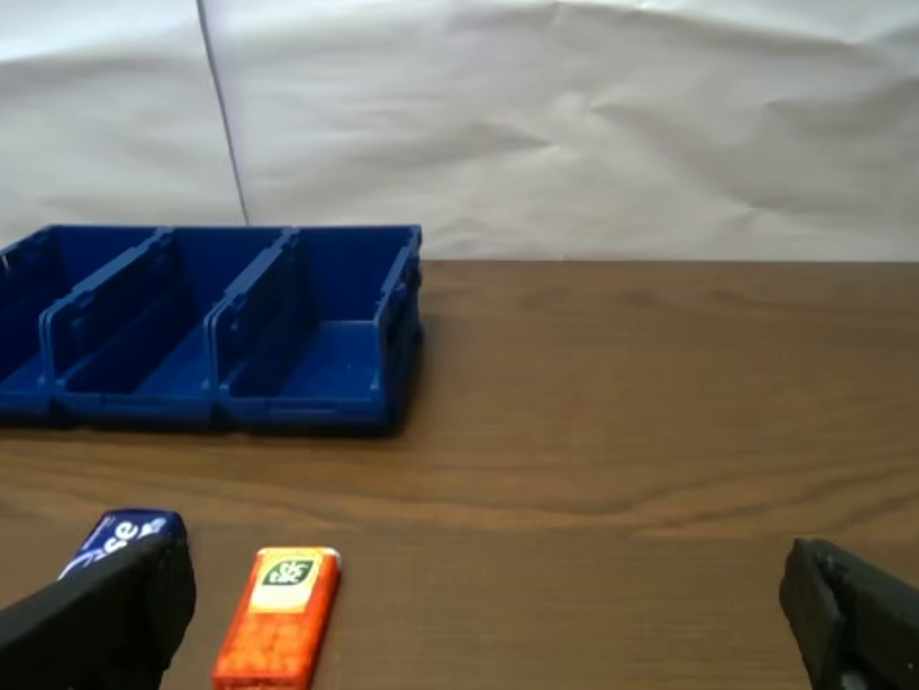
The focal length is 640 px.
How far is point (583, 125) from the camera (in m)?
0.53
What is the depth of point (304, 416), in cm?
36.8
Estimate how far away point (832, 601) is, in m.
0.09
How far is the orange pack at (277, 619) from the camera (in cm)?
27.8
